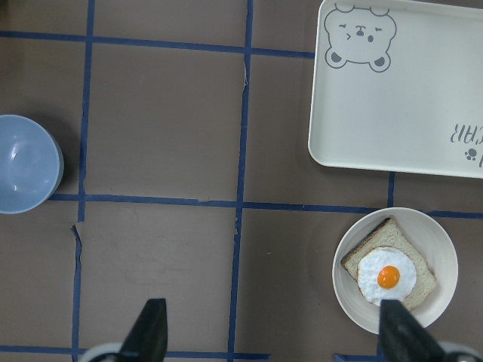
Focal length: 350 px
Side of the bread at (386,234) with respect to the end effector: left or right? Right.
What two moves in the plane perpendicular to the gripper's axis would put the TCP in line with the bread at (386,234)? 20.9 cm right; 6.3 cm down.
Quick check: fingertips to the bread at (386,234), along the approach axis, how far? ~37.5 cm.
